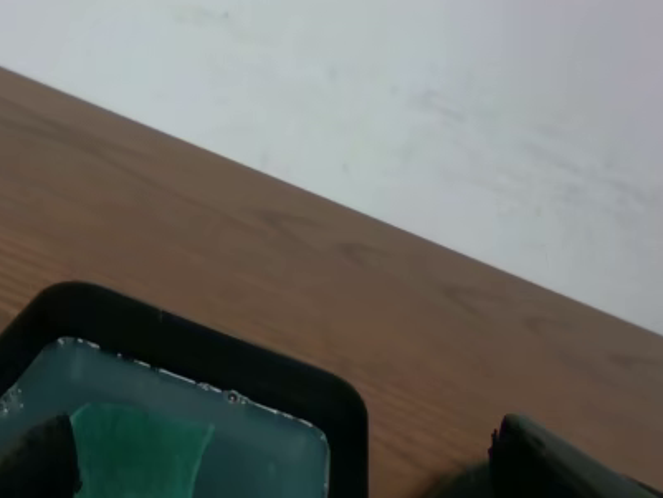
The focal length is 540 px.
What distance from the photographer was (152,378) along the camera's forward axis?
0.30m

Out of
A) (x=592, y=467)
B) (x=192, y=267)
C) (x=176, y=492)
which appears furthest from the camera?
(x=192, y=267)

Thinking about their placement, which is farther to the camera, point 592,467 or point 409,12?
point 409,12

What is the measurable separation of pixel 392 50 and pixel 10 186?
14.91 inches

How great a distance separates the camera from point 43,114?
0.52 metres

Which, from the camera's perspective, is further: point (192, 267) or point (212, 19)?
point (212, 19)

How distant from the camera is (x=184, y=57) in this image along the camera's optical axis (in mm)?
565

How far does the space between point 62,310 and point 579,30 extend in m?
0.52

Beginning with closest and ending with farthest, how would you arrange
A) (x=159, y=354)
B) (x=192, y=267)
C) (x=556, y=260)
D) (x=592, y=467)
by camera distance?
(x=592, y=467), (x=159, y=354), (x=192, y=267), (x=556, y=260)

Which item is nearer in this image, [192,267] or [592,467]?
[592,467]

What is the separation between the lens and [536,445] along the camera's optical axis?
0.09 meters

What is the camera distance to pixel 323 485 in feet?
0.95

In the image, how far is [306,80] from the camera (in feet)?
1.87

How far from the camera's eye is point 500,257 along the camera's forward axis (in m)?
0.65

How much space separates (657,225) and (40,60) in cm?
71.2

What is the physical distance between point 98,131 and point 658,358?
25.74 inches

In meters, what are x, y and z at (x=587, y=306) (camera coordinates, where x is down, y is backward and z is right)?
(0.069, -0.667, 0.304)

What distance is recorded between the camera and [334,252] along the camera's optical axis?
20.65 inches

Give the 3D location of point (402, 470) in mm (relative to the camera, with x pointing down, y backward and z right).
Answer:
(135, -330, 42)

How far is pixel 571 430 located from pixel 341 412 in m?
0.23

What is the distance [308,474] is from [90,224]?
25.2 cm

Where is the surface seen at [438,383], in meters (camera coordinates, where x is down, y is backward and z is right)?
(0.103, -0.419, 0.081)

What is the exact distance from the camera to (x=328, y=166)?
61.2 centimetres
